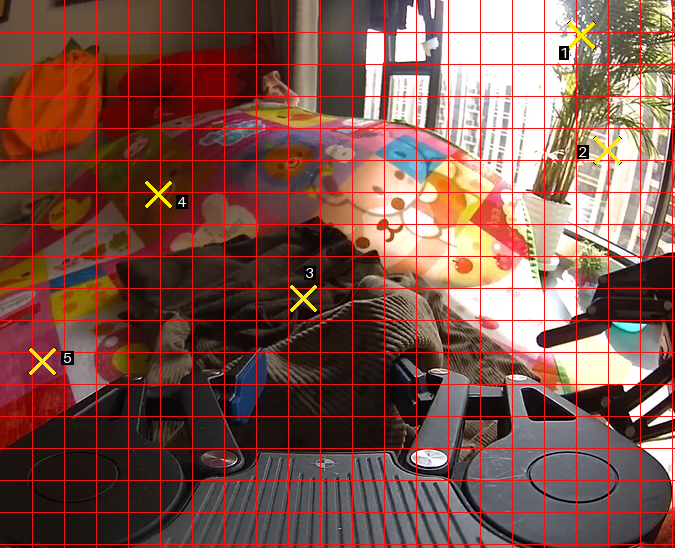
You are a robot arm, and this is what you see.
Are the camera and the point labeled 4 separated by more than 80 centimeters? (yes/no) no
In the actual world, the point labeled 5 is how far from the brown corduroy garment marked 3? about 30.2 centimeters
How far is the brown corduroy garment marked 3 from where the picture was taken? about 38.4 centimeters
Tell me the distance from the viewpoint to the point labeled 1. about 127.5 centimeters
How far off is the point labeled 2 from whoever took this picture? about 170.8 centimeters
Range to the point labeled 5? about 27.2 centimeters
